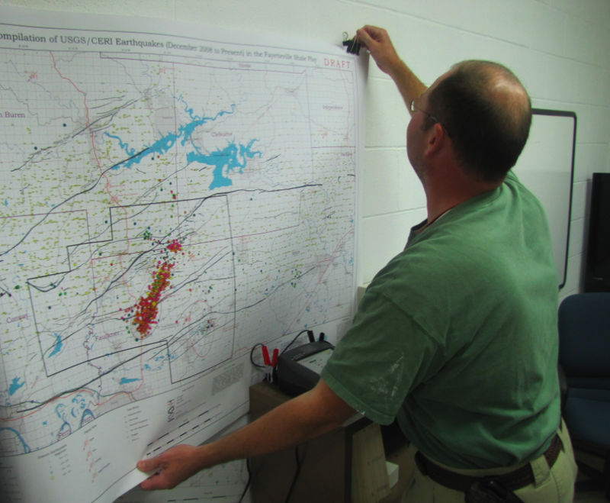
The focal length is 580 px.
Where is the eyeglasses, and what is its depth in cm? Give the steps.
Pixel: (430, 115)
Opposite edges: (409, 101), (451, 135)
Size in pixels = √((451 - 409)² + (135 - 101)²) = 54 px
Real size ≈ 10.8 cm
Depth = focal length × real size / size in pixels = 580 × 10.8 / 54 = 116.0 cm
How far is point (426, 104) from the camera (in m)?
1.09
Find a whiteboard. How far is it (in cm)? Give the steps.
Pixel: (551, 174)
Opposite edges: (547, 110), (560, 287)
Size in pixels = √((560 - 547)² + (287 - 110)²) = 177 px
Real size ≈ 65.7 cm
Depth = focal length × real size / size in pixels = 580 × 65.7 / 177 = 215.3 cm
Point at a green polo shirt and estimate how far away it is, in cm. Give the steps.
Pixel: (461, 336)
Opposite edges: (431, 458), (509, 174)
Size in pixels = √((509 - 431)² + (458 - 174)²) = 295 px
Real size ≈ 47.9 cm
Depth = focal length × real size / size in pixels = 580 × 47.9 / 295 = 94.2 cm
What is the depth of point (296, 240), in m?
1.27
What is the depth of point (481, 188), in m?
1.04
